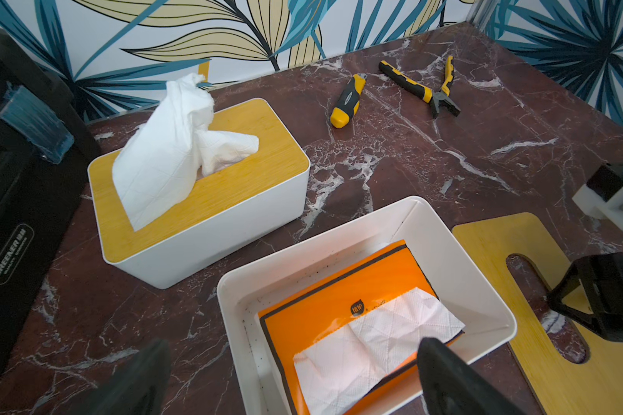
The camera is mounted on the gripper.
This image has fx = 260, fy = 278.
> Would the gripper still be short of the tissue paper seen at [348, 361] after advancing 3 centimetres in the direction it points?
yes
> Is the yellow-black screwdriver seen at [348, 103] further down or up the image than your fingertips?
up
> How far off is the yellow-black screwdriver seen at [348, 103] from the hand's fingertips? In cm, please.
41.3
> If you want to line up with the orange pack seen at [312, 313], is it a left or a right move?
right
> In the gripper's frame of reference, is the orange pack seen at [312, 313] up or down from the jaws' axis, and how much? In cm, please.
8.7 down
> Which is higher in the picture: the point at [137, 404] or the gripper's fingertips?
the gripper's fingertips
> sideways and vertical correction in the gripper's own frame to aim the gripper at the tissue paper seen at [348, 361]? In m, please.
0.042 right, 0.102 down
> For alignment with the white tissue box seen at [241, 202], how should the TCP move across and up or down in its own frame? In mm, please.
51 left, 27 down
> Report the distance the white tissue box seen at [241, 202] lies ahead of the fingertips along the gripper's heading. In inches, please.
6.5
